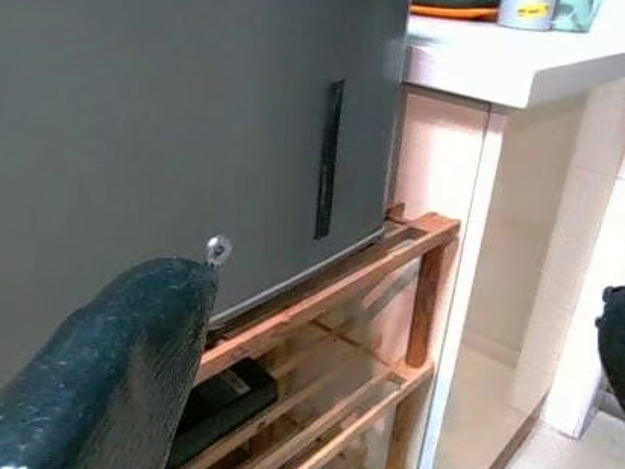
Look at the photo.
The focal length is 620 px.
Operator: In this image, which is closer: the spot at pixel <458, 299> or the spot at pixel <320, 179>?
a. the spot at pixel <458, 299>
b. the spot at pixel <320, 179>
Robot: b
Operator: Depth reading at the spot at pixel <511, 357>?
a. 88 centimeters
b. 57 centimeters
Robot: a
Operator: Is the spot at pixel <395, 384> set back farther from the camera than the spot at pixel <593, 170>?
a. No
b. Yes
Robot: a
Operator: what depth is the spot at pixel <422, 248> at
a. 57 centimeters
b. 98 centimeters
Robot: a
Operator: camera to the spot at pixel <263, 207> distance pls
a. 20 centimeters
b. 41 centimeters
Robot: b
